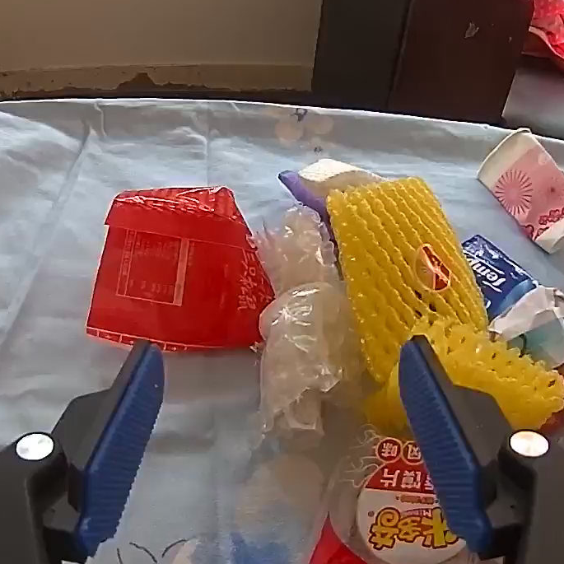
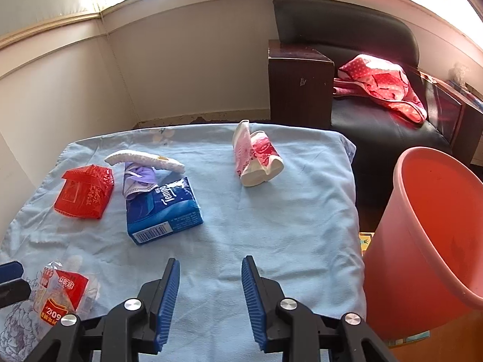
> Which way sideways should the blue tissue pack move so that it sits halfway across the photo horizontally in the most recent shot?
right
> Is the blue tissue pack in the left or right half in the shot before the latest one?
right
